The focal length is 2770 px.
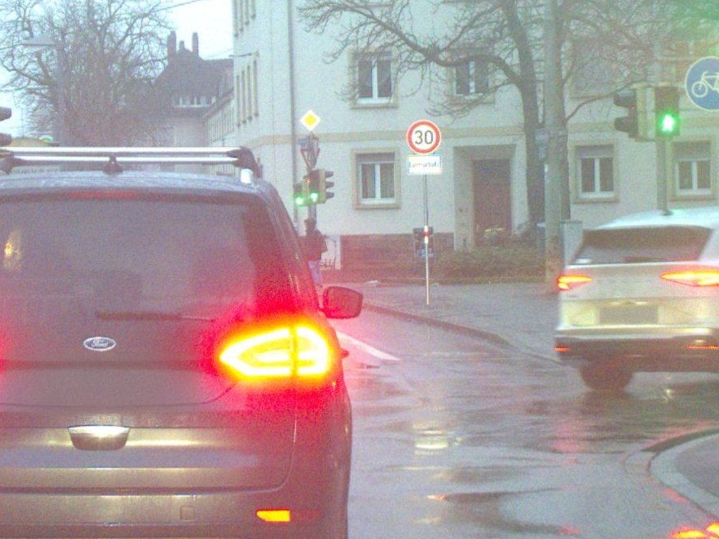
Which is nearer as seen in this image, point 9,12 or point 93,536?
point 93,536

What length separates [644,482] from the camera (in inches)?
642

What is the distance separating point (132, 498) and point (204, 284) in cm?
79

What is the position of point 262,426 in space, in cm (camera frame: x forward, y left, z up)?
(966, 34, -54)

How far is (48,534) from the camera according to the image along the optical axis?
9604mm

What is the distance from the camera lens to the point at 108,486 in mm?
9603

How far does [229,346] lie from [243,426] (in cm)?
28

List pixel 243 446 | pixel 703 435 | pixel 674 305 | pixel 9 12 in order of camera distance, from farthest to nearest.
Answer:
pixel 9 12, pixel 674 305, pixel 703 435, pixel 243 446

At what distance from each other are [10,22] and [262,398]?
61.8 ft

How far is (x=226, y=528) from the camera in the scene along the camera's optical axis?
959cm

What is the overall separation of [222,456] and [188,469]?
0.16 meters

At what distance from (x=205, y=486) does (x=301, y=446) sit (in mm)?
362

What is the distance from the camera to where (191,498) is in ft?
31.7

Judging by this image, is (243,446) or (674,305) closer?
(243,446)

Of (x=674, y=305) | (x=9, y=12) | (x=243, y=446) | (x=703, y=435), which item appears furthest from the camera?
(x=9, y=12)

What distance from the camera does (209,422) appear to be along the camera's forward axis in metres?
9.65

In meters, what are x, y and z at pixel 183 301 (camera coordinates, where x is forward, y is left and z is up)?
(9.65, 0.61, -0.11)

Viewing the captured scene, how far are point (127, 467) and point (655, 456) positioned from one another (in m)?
9.21

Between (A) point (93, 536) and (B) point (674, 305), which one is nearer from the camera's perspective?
(A) point (93, 536)

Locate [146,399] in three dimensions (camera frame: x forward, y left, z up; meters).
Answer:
(9.65, 0.74, -0.45)

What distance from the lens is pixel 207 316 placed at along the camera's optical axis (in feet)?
31.9

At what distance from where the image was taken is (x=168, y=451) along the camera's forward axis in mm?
9623

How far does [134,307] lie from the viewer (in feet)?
31.8
